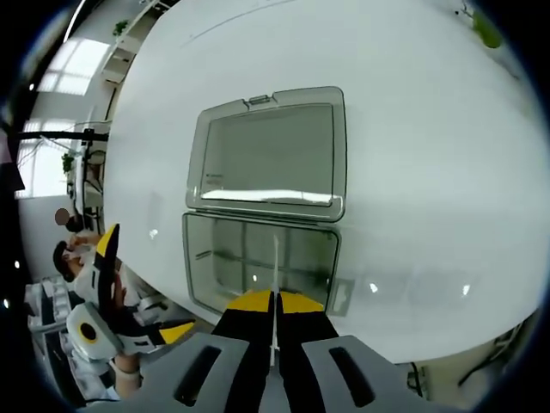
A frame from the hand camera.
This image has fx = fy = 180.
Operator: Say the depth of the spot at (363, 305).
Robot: 15.9 cm
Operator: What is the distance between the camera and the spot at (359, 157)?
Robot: 15.3 cm
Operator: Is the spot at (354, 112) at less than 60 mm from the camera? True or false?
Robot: False
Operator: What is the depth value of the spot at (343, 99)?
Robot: 12.4 cm
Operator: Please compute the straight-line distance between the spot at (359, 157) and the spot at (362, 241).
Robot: 7.9 cm
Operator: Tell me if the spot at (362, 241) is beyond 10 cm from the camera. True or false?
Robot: True
